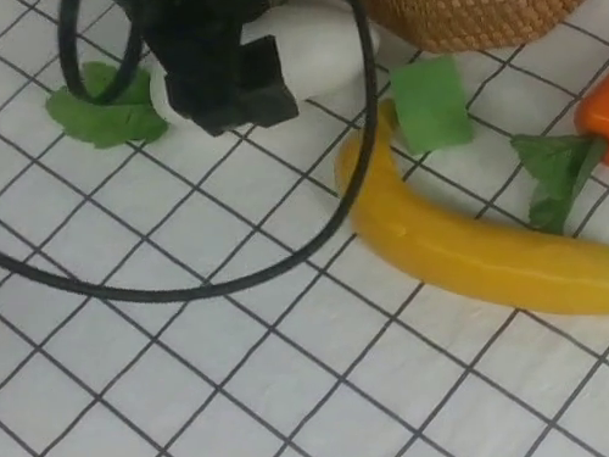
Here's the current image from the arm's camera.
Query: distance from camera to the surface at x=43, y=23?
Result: ~71.6cm
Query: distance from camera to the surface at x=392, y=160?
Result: ~57.1cm
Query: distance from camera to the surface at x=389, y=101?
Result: ~59.8cm
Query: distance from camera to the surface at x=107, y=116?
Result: ~63.0cm
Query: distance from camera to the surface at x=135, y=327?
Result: ~57.6cm
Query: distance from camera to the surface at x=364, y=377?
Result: ~52.7cm
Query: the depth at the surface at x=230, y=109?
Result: ~48.8cm
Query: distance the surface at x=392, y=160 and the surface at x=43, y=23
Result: ~26.9cm
